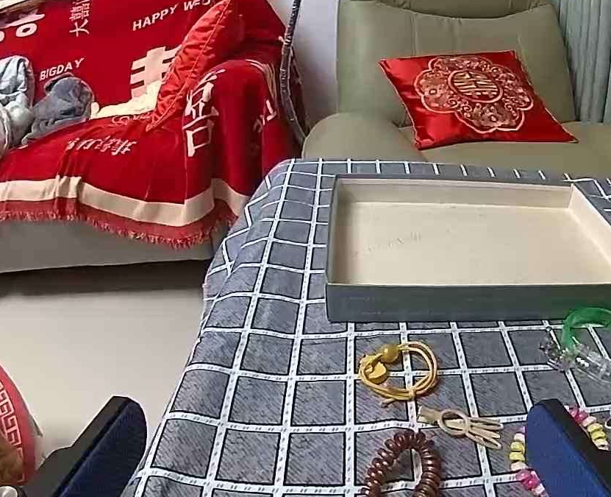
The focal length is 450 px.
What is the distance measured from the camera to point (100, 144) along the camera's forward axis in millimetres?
1074

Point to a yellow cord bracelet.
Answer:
(397,369)

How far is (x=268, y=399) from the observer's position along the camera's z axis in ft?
0.92

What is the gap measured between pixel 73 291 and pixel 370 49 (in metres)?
1.18

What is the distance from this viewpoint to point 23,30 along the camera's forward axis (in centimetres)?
137.6

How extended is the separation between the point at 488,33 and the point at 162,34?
108.8 cm

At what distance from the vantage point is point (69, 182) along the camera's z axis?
1.02m

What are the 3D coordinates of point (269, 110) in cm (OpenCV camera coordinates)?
(-8.1, -30.2, 96.5)

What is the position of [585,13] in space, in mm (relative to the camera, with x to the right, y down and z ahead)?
(917, -803, 1158)

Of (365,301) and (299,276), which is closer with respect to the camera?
(365,301)

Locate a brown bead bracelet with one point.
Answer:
(399, 479)

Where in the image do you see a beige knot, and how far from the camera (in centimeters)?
(465, 423), 24.7 centimeters

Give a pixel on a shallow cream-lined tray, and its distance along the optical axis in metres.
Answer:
(489,297), 0.313 metres

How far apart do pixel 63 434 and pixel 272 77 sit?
97.4 centimetres

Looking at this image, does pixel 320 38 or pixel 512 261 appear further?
pixel 320 38

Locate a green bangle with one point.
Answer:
(606, 342)

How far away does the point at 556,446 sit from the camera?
3.34 inches

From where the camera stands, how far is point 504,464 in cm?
22.0

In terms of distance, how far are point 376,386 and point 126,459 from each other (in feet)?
0.66

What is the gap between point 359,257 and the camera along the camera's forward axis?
408mm

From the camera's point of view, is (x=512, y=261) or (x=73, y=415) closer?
(x=512, y=261)

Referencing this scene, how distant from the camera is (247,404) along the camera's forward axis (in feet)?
0.91
